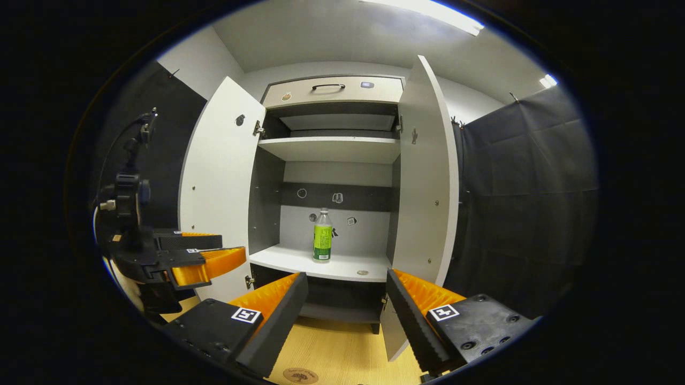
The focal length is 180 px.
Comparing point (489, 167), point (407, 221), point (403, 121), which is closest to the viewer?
point (407, 221)

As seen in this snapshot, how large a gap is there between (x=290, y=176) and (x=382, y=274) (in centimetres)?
57.7

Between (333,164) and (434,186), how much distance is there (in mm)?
533

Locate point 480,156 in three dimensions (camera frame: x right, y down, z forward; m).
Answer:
(0.956, -0.318, 0.880)

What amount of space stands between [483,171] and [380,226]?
0.863 meters

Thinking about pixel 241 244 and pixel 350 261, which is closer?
pixel 241 244

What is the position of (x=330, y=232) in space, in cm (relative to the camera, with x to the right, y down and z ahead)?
(-4.3, 13.6, 56.0)

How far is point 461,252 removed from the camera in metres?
0.868

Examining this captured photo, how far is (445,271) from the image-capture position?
0.181 m

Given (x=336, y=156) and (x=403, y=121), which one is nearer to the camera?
(x=403, y=121)

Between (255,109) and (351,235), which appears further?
(351,235)

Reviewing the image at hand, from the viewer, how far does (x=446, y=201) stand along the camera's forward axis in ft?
0.636

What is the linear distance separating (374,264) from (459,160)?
1072 millimetres

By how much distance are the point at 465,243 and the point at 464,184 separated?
1.514ft

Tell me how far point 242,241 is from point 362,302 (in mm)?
524

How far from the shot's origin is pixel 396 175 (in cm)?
59.3

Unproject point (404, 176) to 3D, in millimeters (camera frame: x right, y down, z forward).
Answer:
(153, -60, 412)

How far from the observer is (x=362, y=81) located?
1.577 feet

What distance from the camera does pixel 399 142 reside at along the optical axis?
1.554 ft

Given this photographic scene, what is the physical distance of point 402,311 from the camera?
0.287 feet

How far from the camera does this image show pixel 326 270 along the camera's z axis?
0.475 m

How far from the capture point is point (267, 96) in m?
0.510

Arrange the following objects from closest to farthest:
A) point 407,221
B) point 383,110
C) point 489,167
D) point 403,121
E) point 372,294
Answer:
point 407,221, point 403,121, point 383,110, point 372,294, point 489,167
